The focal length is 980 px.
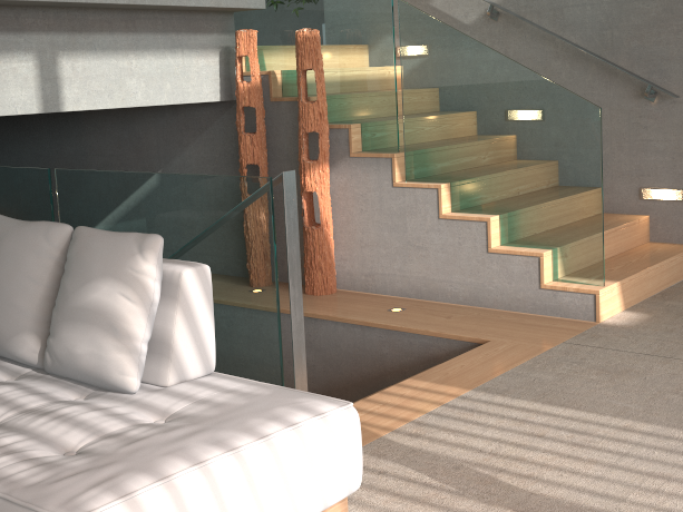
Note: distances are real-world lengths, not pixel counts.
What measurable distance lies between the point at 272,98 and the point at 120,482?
13.8 feet

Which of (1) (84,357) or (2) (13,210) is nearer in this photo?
(1) (84,357)

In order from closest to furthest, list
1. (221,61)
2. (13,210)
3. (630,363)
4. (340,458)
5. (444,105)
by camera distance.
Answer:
(340,458), (630,363), (13,210), (444,105), (221,61)

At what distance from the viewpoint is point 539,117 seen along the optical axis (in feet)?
17.0

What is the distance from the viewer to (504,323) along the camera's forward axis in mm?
5179

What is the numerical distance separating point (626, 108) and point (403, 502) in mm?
3921

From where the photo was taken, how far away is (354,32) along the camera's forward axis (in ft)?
19.3

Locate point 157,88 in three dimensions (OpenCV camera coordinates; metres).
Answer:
(-1.11, -1.02, 5.98)

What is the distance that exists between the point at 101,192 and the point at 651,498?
8.30 ft

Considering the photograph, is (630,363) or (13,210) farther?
(13,210)

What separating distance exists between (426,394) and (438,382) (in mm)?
165

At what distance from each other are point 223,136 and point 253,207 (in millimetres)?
3094

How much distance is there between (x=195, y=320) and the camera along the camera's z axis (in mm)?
3228

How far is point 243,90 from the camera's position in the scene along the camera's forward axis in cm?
618

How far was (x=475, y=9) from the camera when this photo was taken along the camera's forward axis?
684cm

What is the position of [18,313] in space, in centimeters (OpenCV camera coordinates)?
(-110, 19, 344)

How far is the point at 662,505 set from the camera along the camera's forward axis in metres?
2.98

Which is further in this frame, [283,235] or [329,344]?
[283,235]

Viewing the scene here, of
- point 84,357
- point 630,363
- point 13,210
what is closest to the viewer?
point 84,357

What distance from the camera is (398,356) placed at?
17.3 ft

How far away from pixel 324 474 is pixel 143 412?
569mm

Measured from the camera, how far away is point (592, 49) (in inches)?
249

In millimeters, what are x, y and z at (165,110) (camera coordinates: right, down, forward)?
(-1244, -1032, 7000)
